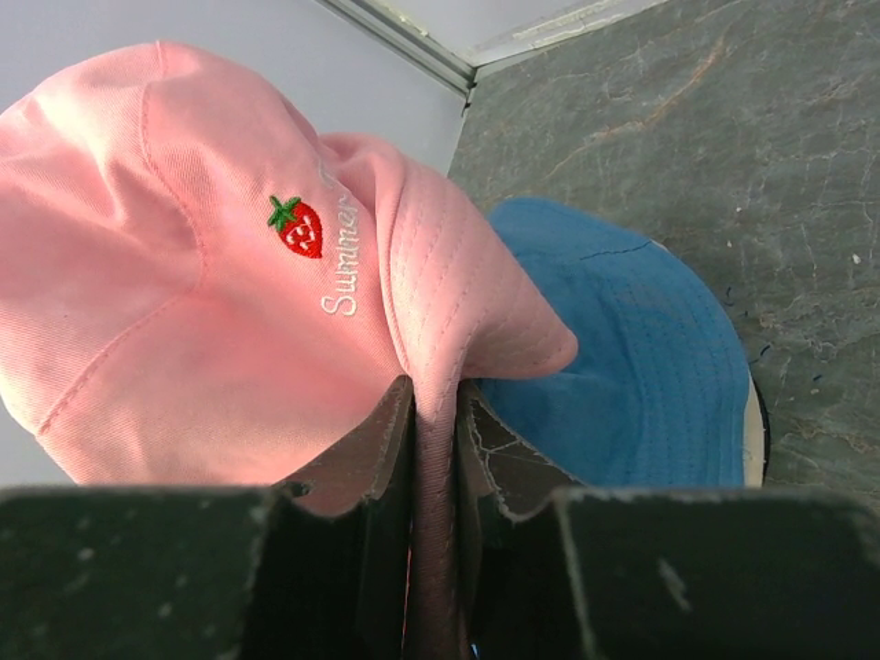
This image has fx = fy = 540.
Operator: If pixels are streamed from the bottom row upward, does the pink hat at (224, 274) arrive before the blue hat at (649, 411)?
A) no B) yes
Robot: A)
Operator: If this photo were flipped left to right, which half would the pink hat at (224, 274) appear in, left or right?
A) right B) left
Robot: A)
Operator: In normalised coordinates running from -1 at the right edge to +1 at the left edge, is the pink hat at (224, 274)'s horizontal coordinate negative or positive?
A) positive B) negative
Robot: A)
